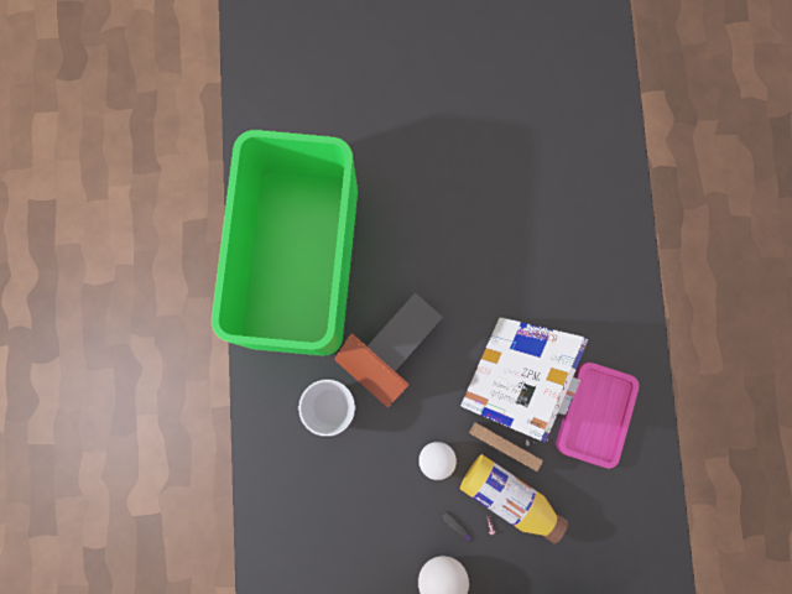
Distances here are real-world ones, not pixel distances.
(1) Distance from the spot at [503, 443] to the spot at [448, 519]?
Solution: 0.11 meters
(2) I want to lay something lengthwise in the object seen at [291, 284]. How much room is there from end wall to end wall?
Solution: 0.22 meters
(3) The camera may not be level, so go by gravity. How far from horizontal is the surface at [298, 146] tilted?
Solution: 89 degrees
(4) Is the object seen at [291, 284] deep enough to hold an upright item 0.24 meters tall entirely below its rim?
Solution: No
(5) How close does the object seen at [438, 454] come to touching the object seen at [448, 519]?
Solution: 0.04 meters
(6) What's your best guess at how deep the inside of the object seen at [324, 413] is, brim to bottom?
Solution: 0.05 meters
